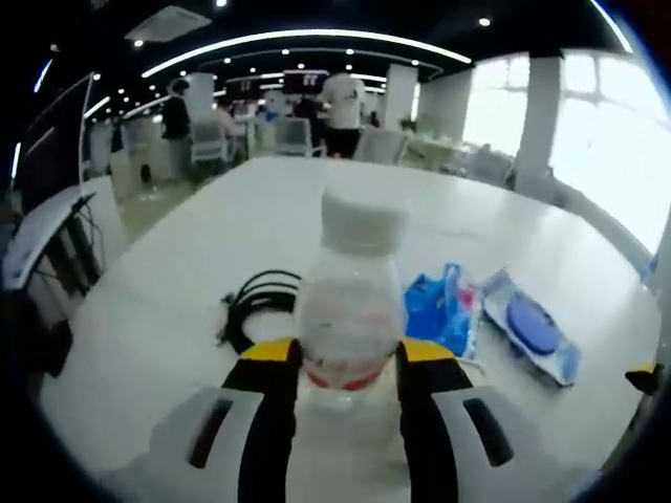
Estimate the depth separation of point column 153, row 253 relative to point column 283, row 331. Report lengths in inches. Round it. 3
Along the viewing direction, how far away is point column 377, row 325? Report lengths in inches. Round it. 3
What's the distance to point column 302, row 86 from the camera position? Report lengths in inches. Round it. 94
